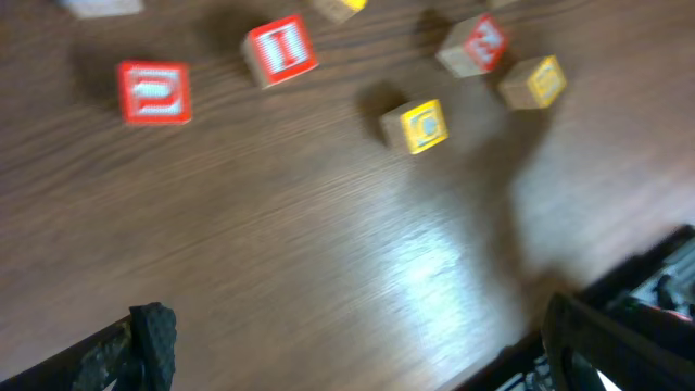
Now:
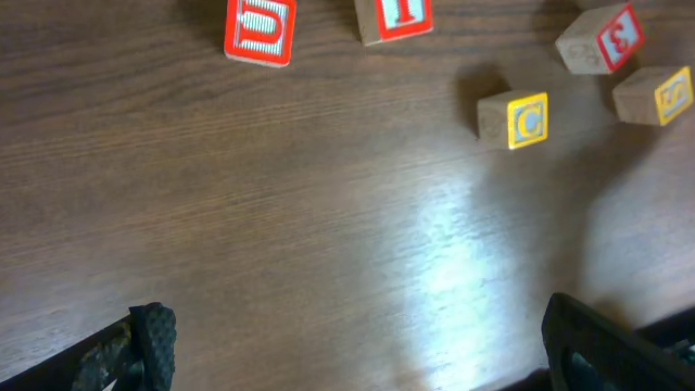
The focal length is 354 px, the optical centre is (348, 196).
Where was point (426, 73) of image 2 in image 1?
[326, 101]
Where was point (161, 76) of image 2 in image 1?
[74, 152]
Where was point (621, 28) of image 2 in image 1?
[485, 34]
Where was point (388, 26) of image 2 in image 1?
[275, 71]
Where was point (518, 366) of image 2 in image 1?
[486, 349]
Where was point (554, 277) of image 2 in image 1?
[496, 258]
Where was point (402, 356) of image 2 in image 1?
[371, 365]
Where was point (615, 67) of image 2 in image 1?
[491, 67]
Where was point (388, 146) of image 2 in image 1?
[307, 172]
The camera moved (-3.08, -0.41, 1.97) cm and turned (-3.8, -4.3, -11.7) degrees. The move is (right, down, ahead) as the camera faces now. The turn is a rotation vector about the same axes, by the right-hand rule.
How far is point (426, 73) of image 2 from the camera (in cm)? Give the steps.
Match in image 1: (326, 101)
Lens distortion: small
Without the rotation = (326, 101) rotated by (3.8, 4.3, 11.7) degrees = (375, 76)
Parallax in x = 375 - 426 = -51 px
Pixels from centre = 375 - 348 = 27 px
Depth = (focal length * move right - pixels from centre * move ahead) / parallax = (354 * (-3.08) - 27 * 1.97) / (-51) = (-1090.32 - 53.19) / (-51) = -1143.51 / (-51) = 22.4 cm
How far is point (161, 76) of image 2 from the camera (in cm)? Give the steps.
Match in image 1: (74, 152)
Lens distortion: small
Without the rotation = (74, 152) rotated by (3.8, 4.3, 11.7) degrees = (126, 81)
Parallax in x = 126 - 161 = -35 px
Pixels from centre = 126 - 348 = -222 px
Depth = (focal length * move right - pixels from centre * move ahead) / parallax = (354 * (-3.08) - (-222) * 1.97) / (-35) = (-1090.32 - (-437.34)) / (-35) = -652.98 / (-35) = 18.7 cm
